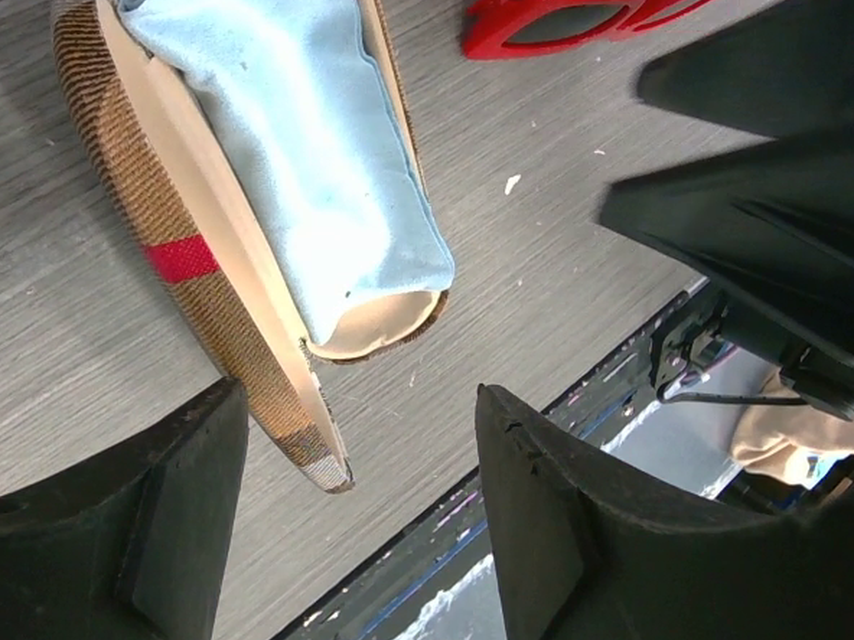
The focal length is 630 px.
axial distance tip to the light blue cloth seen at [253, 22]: 72 mm
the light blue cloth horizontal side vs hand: left
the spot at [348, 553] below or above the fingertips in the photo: below
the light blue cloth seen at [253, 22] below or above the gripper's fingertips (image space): above
